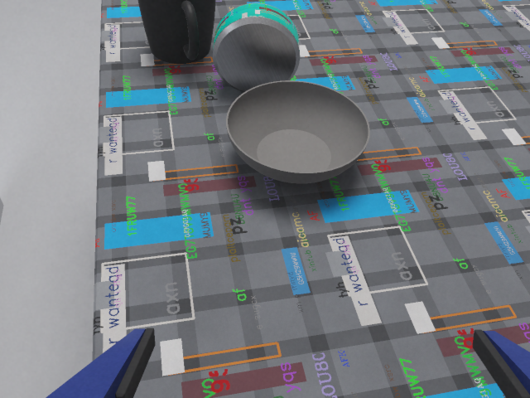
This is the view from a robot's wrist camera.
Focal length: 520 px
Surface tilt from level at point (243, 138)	44 deg
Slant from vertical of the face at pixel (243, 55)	0 deg
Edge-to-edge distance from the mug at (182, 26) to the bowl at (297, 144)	8.2cm
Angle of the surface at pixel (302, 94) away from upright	26 deg
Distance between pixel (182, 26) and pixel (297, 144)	17.5cm
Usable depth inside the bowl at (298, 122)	3.6cm
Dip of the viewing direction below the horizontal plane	47 deg
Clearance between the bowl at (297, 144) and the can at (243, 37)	2.6cm
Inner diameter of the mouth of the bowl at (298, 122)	12.1cm
